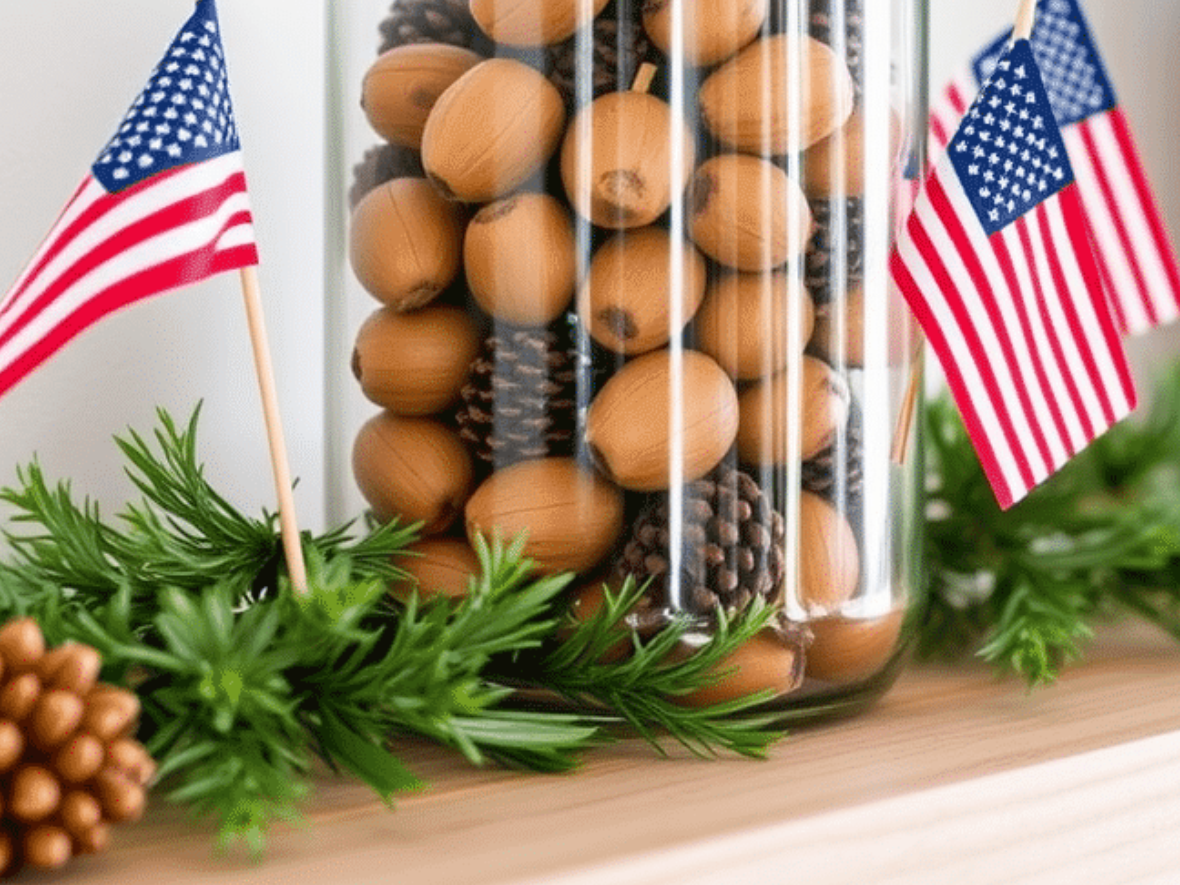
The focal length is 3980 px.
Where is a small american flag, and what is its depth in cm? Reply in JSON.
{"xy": [1011, 283], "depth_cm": 71.8}
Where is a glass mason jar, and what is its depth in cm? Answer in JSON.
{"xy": [638, 121], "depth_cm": 67.0}
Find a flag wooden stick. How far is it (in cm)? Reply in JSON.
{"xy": [257, 343], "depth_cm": 66.5}
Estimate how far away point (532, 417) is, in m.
0.673
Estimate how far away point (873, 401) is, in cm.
70.4
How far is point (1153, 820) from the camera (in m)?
0.679
